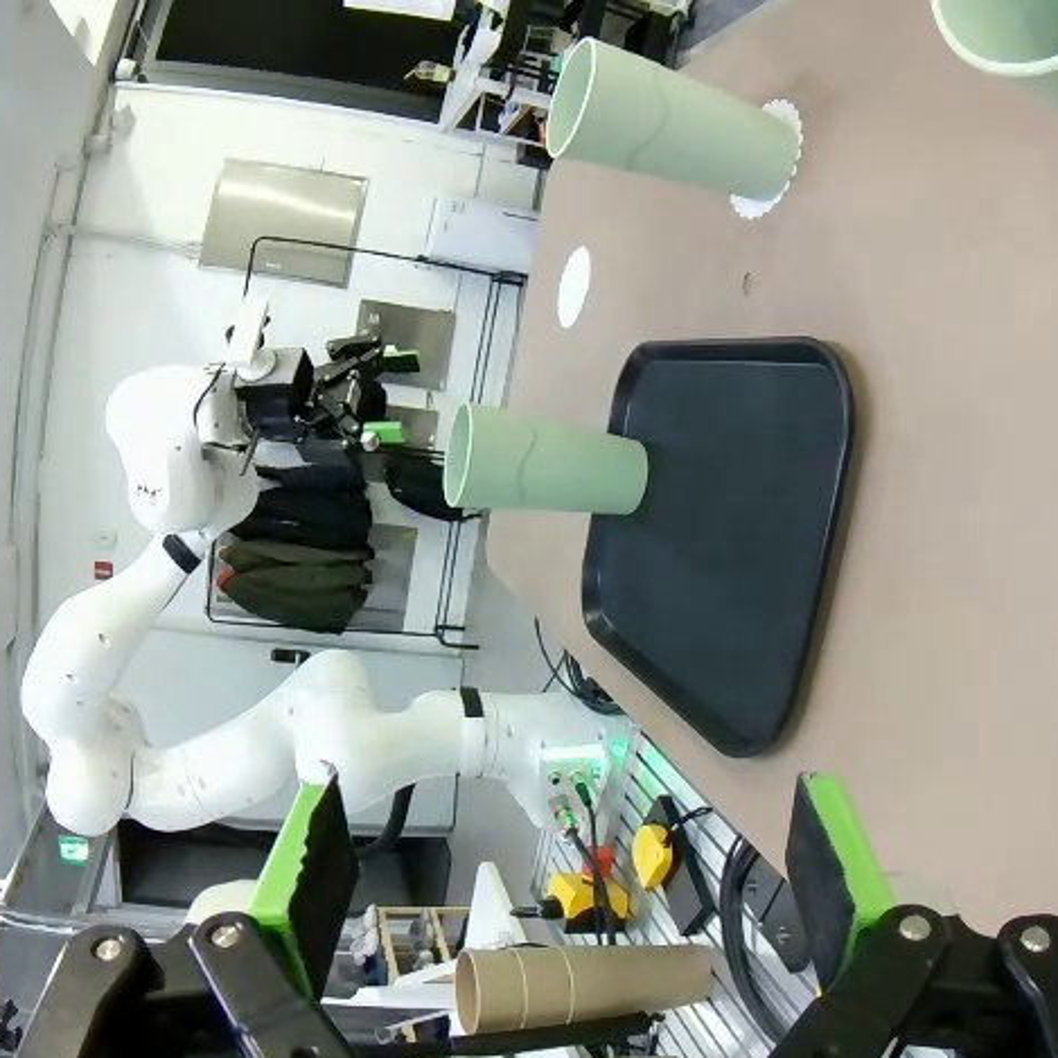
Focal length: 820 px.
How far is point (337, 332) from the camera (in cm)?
405.5
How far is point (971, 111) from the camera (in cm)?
34.2
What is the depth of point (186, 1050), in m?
0.10
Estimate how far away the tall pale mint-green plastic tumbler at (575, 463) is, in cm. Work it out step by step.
Actual size ≈ 16.7 cm
Opposite edges: (448, 454), (646, 469)
Size in pixels = √((646 - 448)² + (469 - 454)²) = 199 px
Depth = focal length · actual size / size in pixels = 820 · 16.7 / 199 = 68.8 cm
